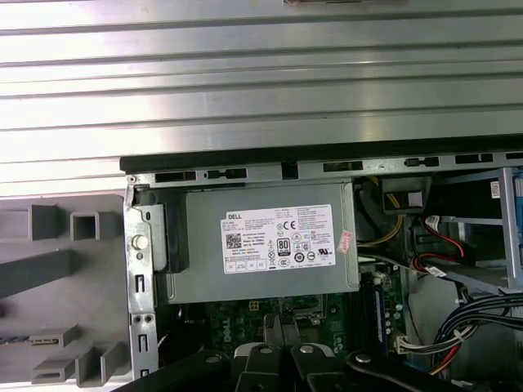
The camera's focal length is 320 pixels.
**Before the grasp: does the white label at pixel (289, 237) fit within a 70 millimetres grip aperture?
(A) No (B) Yes**
B

**Measure the white label at pixel (289, 237) for me, longest side.
(A) 76 millimetres (B) 130 millimetres (C) 374 millimetres (D) 220 millimetres**
A

**what is distance of the white label at pixel (289, 237) to the camera
(A) 979 millimetres (B) 224 millimetres (C) 468 millimetres**
B

